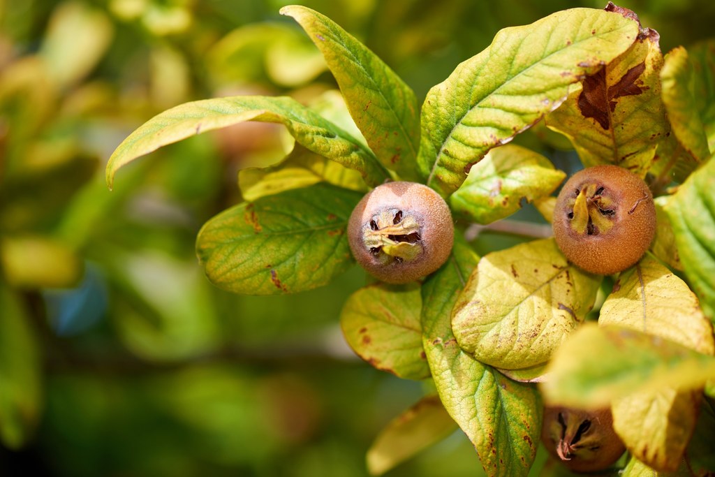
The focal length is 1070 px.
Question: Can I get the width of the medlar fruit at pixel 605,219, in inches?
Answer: 1.3 inches wide.

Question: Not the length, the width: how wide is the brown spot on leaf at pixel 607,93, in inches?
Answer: My estimate is 0.5 inches.

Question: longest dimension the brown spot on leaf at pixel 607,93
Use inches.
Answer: Estimated 1.0 inches.

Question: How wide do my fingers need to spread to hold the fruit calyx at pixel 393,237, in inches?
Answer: The fruit calyx at pixel 393,237: about 0.8 inches.

